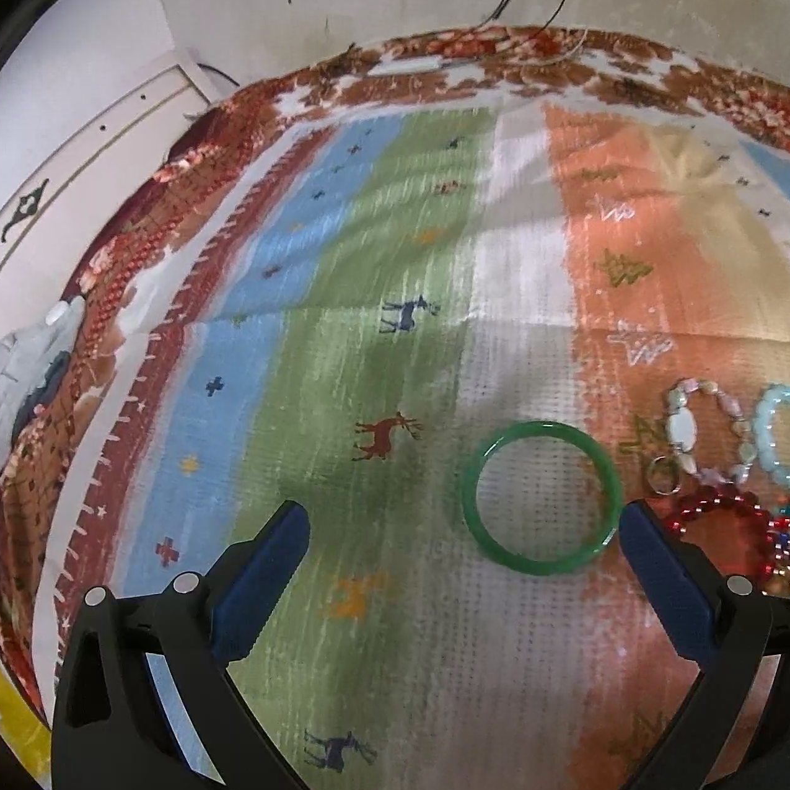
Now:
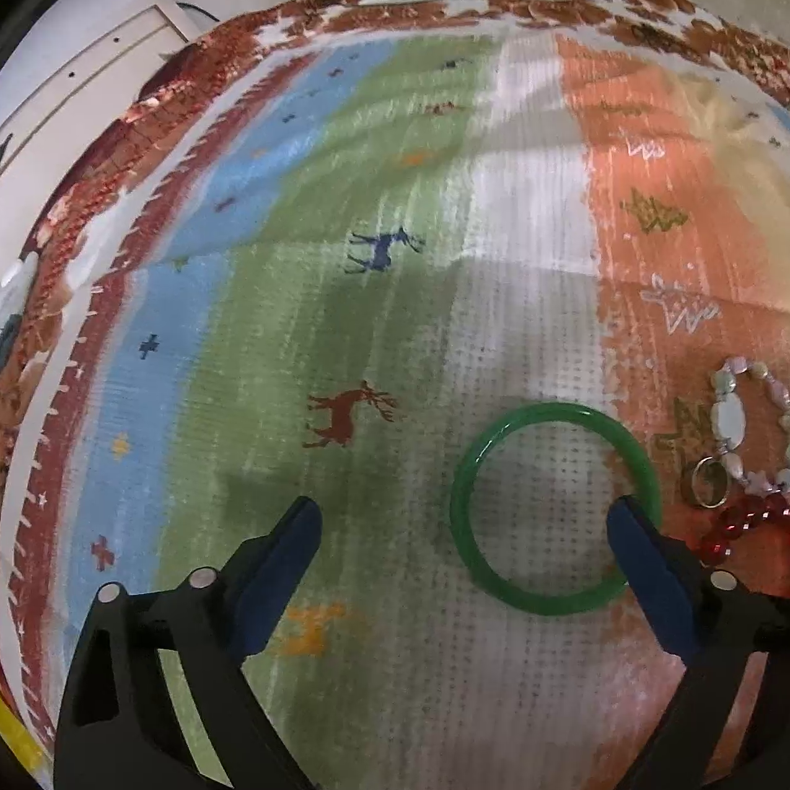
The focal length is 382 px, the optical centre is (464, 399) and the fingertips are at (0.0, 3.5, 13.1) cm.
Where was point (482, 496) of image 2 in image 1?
[485, 490]
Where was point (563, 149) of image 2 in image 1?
[547, 222]
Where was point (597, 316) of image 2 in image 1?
[571, 357]
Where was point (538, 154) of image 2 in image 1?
[526, 228]
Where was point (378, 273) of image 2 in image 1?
[405, 332]
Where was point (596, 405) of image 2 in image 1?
[570, 423]
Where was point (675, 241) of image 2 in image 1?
[639, 290]
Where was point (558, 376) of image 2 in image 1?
[541, 403]
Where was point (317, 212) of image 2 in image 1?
[354, 284]
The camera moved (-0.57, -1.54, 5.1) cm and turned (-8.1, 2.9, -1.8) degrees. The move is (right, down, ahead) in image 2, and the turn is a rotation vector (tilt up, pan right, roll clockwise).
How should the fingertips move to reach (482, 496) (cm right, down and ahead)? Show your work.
Same point in image 1: (485, 490)
Lens distortion: small
Without the rotation = (485, 490) rotated by (8.1, -2.9, 1.8) degrees = (463, 435)
Parallax in y = 435 − 496 = -61 px
Pixels from centre = 435 − 399 = 36 px
Depth = (focal length × move down − pixels from centre × move ahead) ÷ parallax = (382 × (-1.54) − 36 × 5.1) ÷ (-61) = (-588.28 − 183.6) ÷ (-61) = -771.88 ÷ (-61) = 12.7 cm
Right of the camera = (x − centre x) × depth ÷ focal length = (482 − 464) × 12.7 ÷ 382 = 0.6 cm
Down from the camera = (y − centre y) × depth ÷ focal length = (496 − 399) × 12.7 ÷ 382 = 3.2 cm
Offset = (right, down, depth) − fingertips = (0.6, 3.2, 12.7) − (0.0, 3.5, 13.1) = (0.6, -0.3, -0.4) cm
Would closing now pinch that exact spot? yes
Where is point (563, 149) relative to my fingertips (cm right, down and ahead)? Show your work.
Same point in image 1: (547, 222)
Lens distortion: too large to triangulate
Depth ≈ 19.3 cm
Right of the camera ≈ 6.1 cm
Down from the camera ≈ -15.4 cm
Offset = (right, down, depth) − fingertips = (6.1, -15.4, 19.3) − (0.0, 3.5, 13.1) = (6.1, -18.9, 6.2) cm
Would closing now pinch that exact spot? no
